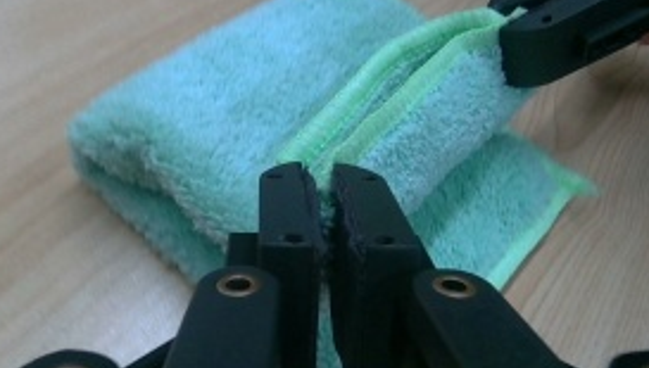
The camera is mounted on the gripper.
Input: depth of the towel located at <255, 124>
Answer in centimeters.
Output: about 15.1 centimeters
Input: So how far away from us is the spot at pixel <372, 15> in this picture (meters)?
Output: about 0.196 meters
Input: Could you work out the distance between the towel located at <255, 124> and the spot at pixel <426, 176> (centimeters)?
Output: about 5.1 centimeters
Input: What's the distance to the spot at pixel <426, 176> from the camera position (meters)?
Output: about 0.144 meters
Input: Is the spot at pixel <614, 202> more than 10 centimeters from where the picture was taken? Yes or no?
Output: yes
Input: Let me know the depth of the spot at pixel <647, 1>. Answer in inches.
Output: about 6.1 inches
